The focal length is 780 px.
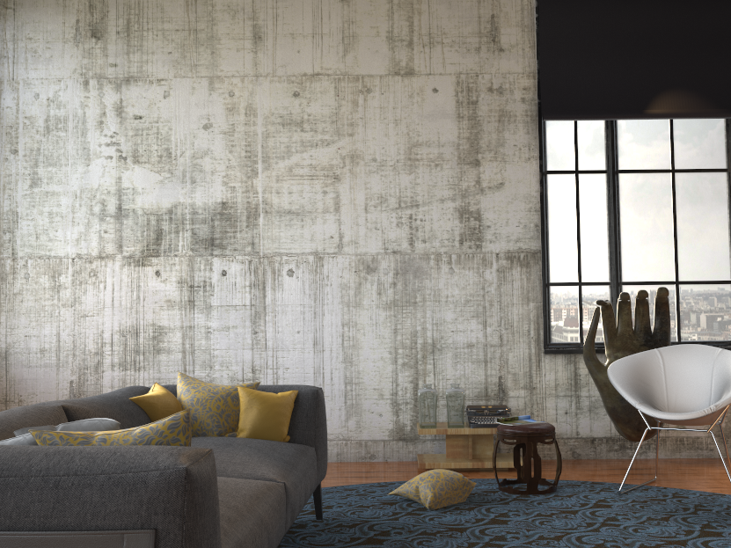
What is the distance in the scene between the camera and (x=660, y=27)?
7.10 m

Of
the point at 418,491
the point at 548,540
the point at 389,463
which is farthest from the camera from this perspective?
the point at 389,463

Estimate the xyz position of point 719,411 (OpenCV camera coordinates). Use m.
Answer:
(2.40, 0.93, 5.21)

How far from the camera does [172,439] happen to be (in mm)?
2327

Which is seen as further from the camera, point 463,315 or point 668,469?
point 463,315

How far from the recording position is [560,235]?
23.4 ft

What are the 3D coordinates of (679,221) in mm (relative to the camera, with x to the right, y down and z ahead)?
(2892, -486, 7089)

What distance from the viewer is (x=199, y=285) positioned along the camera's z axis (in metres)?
7.10

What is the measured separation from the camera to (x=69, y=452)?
214cm

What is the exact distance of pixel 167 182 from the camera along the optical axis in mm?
7187

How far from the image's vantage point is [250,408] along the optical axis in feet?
14.3

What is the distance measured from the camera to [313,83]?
284 inches

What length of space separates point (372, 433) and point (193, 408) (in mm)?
2860

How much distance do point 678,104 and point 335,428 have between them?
428cm

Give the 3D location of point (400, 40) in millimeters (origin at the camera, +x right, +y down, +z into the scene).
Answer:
(326, -2159, 7203)

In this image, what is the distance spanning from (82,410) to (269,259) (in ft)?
11.8

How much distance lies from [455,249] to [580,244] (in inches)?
45.7

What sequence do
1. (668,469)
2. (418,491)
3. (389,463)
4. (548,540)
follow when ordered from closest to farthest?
1. (548,540)
2. (418,491)
3. (668,469)
4. (389,463)

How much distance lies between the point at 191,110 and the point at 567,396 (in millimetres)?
4295

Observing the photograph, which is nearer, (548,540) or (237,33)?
(548,540)

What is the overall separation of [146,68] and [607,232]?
4.51 meters

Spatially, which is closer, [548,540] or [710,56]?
[548,540]

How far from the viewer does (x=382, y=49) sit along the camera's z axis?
7.20 metres
